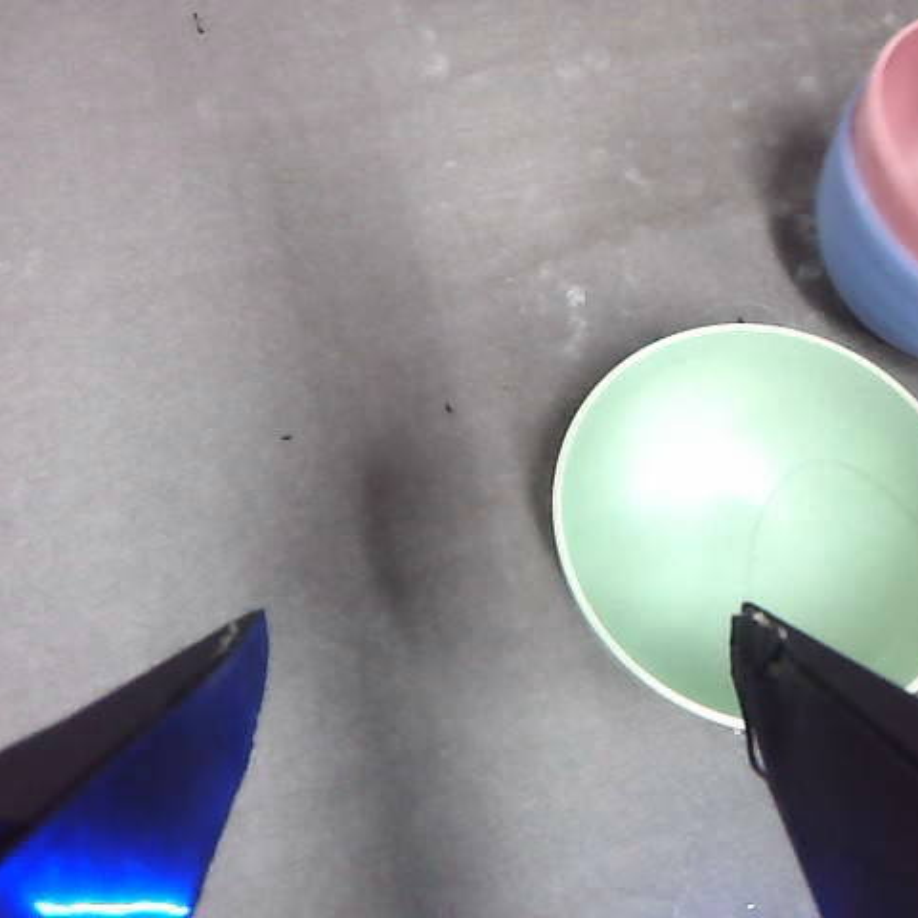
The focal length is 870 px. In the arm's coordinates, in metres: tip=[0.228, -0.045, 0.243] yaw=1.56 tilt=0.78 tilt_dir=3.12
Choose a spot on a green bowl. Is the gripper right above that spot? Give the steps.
Green bowl: pixel (765, 519)
Where the gripper would land: (498, 787)
Error right in the image ≈ 0.113 m
Error up in the image ≈ 0.105 m
Image right, in the arm's axes = (cos(yaw), sin(yaw)) = (cos(1.56), sin(1.56)) = (0.011, 1.000)
Image up, in the arm's axes = (-sin(yaw), cos(yaw)) = (-1.000, 0.011)
Move = error right · image right + error up · image up = 0.113 · (0.011, 1.000) + 0.105 · (-1.000, 0.011) = (-0.104, 0.114) m
Target = tip + move = (0.228, -0.045) + (-0.104, 0.114) = (0.124, 0.069) m
Length of the move = √((-0.104)² + 0.114²) = 0.154 m
Lined up (within 0.02 m)? 0.154 ≥ 0.02, so no
